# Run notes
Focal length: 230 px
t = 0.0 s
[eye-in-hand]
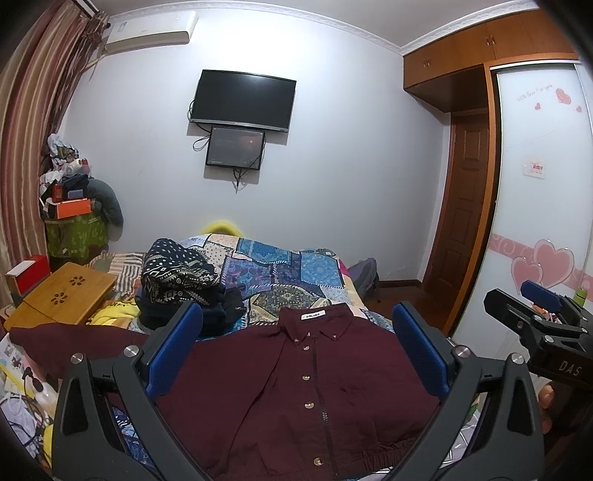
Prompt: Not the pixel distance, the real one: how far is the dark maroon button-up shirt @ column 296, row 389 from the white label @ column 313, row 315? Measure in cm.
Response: 27.4cm

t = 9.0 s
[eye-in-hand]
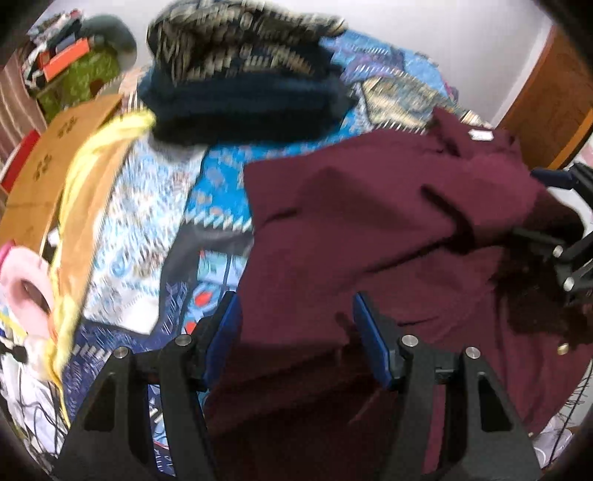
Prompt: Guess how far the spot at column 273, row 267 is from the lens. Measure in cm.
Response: 16.1cm

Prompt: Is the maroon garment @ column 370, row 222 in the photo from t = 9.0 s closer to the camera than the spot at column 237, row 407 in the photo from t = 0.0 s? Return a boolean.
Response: True

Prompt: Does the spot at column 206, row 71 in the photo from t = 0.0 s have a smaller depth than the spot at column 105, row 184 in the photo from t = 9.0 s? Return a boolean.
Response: False

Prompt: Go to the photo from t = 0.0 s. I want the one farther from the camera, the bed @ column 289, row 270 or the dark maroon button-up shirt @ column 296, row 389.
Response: The bed

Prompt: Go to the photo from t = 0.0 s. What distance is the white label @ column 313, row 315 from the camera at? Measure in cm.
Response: 57.7cm

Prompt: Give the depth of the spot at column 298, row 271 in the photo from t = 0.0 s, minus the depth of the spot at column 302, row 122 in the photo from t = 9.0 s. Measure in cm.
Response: 71.8cm

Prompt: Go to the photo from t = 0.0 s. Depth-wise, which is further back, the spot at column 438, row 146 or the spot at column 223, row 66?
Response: The spot at column 438, row 146

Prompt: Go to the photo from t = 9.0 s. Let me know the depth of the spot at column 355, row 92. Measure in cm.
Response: 31.7cm

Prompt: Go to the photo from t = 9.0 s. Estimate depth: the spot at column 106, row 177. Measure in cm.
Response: 18.3cm

